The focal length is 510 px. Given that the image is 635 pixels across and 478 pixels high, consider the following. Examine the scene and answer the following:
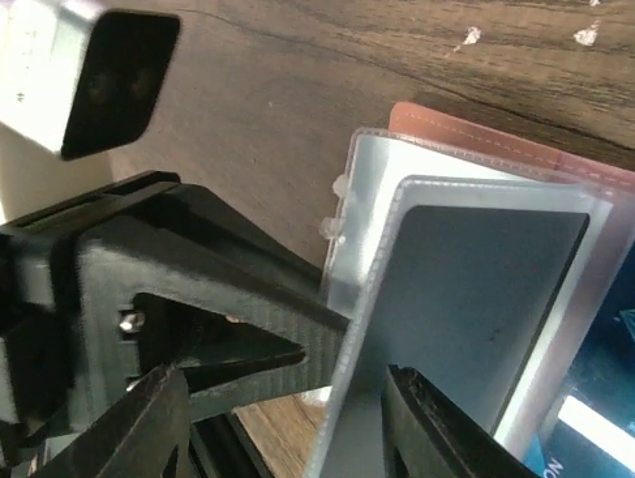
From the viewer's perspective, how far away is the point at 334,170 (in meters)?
0.20

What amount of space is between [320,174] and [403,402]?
0.436 feet

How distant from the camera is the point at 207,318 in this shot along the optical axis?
17.4 cm

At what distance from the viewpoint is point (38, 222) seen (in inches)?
5.34

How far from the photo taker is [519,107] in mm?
136

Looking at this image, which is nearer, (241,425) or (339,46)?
(339,46)

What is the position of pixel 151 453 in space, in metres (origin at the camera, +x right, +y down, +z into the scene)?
(-0.025, 0.032, 0.075)

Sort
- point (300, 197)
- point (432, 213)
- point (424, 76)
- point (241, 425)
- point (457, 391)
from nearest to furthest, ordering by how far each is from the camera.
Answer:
point (432, 213) → point (457, 391) → point (424, 76) → point (300, 197) → point (241, 425)

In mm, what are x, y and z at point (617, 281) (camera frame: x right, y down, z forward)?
(60, 8, 108)

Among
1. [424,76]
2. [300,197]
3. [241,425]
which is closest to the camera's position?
[424,76]

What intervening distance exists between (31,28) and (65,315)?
74 mm

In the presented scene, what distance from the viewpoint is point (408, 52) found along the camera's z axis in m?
0.17

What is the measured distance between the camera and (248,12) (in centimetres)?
25.4

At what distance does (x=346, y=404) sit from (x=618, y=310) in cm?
5.8

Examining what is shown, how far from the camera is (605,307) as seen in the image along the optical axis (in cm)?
11.0

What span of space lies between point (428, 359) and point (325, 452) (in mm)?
29

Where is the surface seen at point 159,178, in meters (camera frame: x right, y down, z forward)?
(-0.062, -0.024, 0.195)

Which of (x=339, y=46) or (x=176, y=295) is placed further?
(x=339, y=46)

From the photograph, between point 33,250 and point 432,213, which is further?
point 33,250

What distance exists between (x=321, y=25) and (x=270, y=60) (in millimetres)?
39

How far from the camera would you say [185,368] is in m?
0.16

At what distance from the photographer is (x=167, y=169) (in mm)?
345

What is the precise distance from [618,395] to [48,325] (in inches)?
5.36
